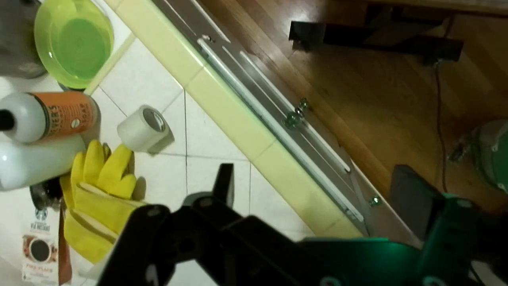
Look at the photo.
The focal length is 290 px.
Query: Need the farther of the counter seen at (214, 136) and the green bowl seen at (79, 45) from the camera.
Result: green bowl
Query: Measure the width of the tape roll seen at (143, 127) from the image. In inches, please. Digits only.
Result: 2.9
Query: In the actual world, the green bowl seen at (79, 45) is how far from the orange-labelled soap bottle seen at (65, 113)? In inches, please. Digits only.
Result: 10.4
